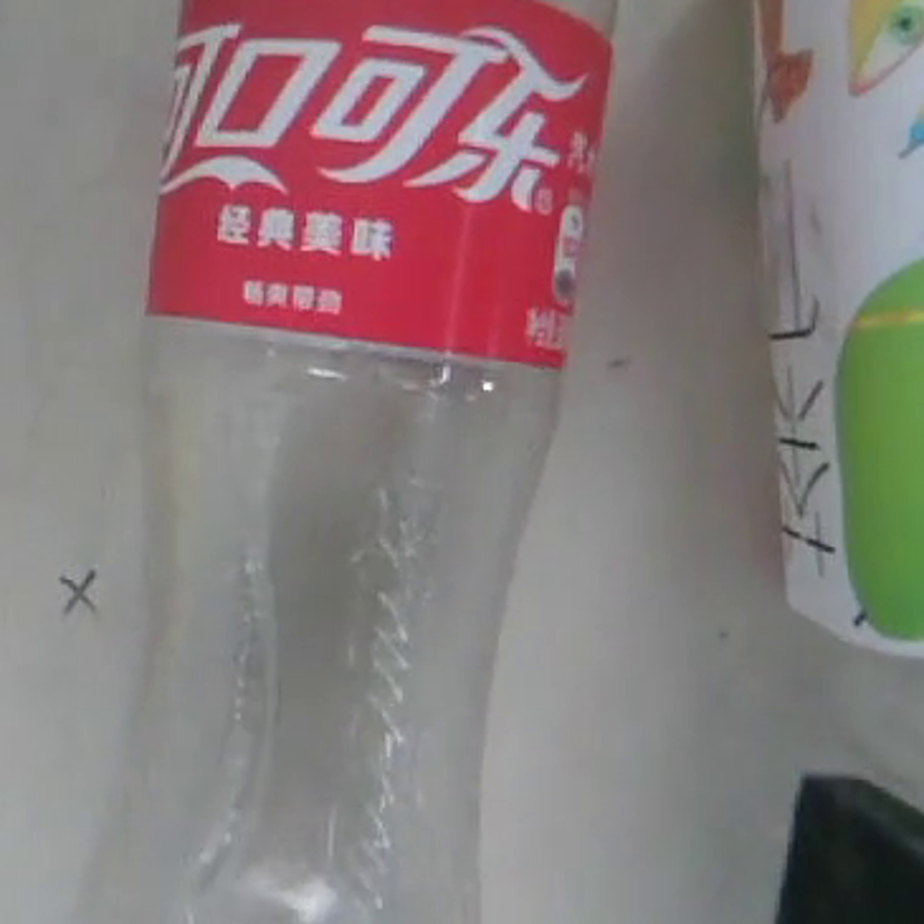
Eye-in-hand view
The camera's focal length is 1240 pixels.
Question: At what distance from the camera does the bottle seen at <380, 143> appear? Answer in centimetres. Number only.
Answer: 15.5

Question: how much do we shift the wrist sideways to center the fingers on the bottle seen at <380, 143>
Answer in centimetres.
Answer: 0.6 right

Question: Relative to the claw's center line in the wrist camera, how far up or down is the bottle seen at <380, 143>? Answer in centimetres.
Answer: 6.2 up

